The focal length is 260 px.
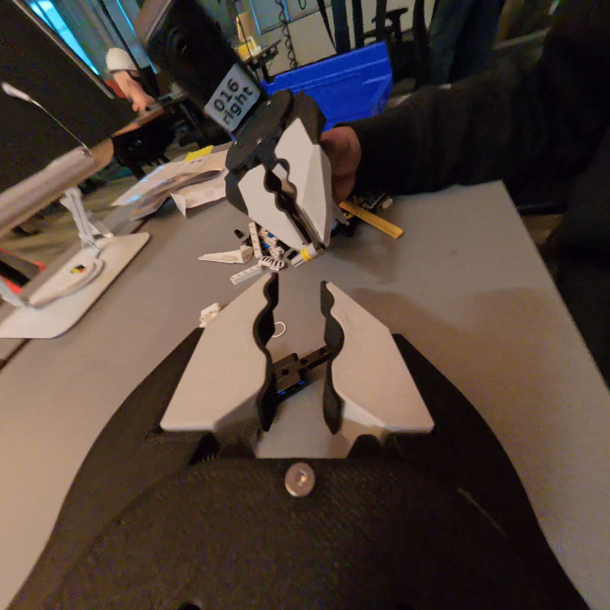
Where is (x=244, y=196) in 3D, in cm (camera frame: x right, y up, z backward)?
(-4.3, 7.8, -18.3)

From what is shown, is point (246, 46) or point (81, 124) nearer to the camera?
point (81, 124)

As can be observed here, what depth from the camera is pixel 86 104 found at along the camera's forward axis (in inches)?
14.45

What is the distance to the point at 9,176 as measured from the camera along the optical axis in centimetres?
28.6

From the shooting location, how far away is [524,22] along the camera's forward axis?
2.93m

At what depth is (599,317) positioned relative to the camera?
173mm

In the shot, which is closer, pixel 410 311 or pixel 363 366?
pixel 363 366

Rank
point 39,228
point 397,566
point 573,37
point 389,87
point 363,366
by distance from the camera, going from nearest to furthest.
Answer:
1. point 397,566
2. point 363,366
3. point 573,37
4. point 389,87
5. point 39,228

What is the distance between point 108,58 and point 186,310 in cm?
300.9

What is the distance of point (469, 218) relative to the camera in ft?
0.87

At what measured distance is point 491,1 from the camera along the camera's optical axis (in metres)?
1.46

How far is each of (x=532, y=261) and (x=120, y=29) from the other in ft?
25.08

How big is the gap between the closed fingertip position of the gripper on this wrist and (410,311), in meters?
0.11

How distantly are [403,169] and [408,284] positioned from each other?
0.486 feet

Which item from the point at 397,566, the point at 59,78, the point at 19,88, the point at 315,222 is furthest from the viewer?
the point at 59,78

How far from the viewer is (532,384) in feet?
0.51

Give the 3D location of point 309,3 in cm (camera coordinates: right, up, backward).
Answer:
(7.6, 537.0, -456.0)

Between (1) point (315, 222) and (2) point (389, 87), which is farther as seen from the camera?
(2) point (389, 87)

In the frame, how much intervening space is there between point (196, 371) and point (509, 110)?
362mm

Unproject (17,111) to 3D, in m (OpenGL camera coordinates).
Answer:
(-0.343, 0.231, -0.305)

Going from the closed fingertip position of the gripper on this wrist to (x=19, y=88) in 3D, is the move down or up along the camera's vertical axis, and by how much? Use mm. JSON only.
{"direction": "up", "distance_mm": 250}

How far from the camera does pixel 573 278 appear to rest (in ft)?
0.66

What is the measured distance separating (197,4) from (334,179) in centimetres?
14.0

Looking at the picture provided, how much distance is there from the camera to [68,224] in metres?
3.13

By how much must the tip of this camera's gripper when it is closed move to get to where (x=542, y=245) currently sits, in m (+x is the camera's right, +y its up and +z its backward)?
(0.228, 0.043, -0.093)

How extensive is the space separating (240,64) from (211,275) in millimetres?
210

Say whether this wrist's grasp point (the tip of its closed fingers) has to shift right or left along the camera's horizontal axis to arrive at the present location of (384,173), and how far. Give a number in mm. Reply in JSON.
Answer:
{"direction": "right", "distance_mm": 92}
